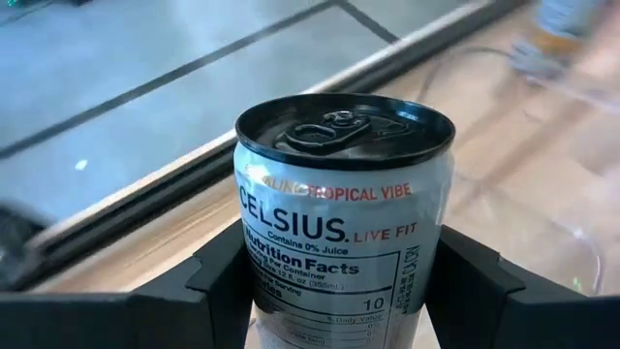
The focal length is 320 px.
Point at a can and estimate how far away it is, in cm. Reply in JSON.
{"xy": [345, 164], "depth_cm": 5.8}
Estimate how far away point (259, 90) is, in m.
1.530
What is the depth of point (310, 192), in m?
0.060
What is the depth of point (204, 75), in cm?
160.7
